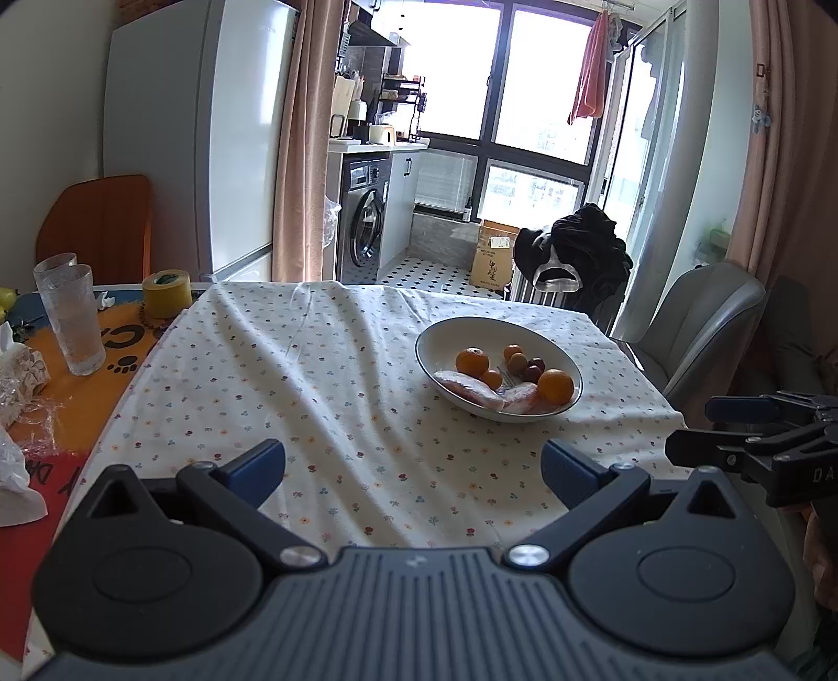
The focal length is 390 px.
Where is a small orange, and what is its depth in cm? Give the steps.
Pixel: (472, 362)
Endpoints: (457, 355), (488, 367)
Size in the image = √((488 − 457)² + (367 − 355)²) = 33 px
Actual size ≈ 4.0 cm
Depth = focal length × actual size ÷ size in the image = 390 × 4.0 ÷ 33 = 47.3 cm
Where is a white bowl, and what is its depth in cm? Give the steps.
Pixel: (443, 339)
Endpoints: (416, 343), (578, 397)
Size in the image = √((578 − 416)² + (397 − 343)²) = 171 px
Actual size ≈ 20.2 cm
Depth = focal length × actual size ÷ size in the image = 390 × 20.2 ÷ 171 = 46.1 cm
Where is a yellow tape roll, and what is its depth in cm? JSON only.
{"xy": [167, 294], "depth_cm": 48.8}
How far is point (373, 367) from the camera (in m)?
0.46
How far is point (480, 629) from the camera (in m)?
0.04
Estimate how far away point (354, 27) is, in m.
1.42
